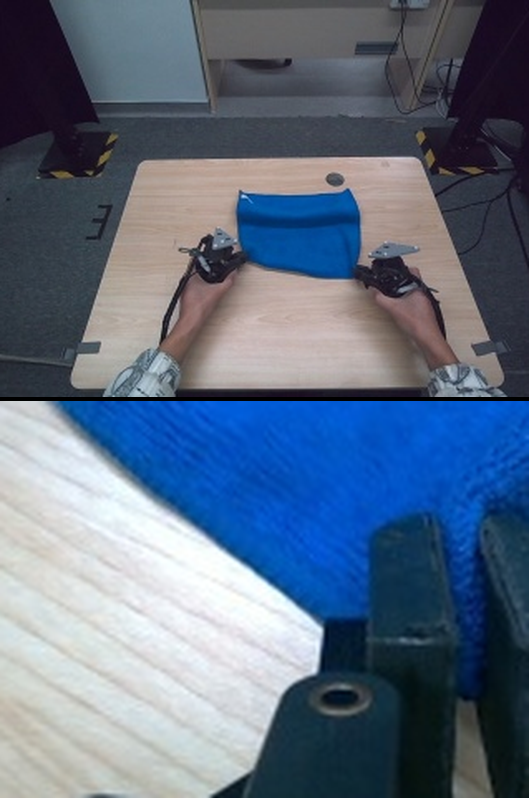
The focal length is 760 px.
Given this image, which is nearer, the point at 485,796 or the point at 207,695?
the point at 485,796

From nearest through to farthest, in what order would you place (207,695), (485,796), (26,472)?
(485,796)
(207,695)
(26,472)

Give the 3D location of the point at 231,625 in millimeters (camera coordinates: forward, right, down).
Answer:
(126, -5, 4)

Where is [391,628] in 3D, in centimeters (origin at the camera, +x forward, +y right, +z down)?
(7.7, 1.3, 0.3)

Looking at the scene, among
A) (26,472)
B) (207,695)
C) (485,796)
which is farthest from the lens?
(26,472)

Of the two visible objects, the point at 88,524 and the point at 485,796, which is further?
the point at 88,524

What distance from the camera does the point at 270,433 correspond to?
0.421 ft

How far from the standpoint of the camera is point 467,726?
96 mm

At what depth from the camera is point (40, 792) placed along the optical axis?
4.80 inches

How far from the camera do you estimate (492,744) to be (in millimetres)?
87

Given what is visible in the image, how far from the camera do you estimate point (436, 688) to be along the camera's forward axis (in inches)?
2.95

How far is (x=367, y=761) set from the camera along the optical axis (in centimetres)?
6.3

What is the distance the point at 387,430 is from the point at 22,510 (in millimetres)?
68

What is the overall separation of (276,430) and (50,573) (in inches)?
1.81

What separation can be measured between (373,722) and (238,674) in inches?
2.24

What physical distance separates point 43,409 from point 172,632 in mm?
56

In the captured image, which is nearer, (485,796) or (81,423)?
(485,796)

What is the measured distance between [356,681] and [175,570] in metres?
0.065

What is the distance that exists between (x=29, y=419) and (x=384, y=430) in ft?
0.234

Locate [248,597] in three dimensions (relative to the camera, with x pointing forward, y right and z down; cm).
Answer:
(12.6, -0.2, 0.0)

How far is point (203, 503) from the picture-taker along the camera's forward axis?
0.437 feet

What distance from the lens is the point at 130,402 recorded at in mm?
145

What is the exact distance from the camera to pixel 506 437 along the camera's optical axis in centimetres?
11.2
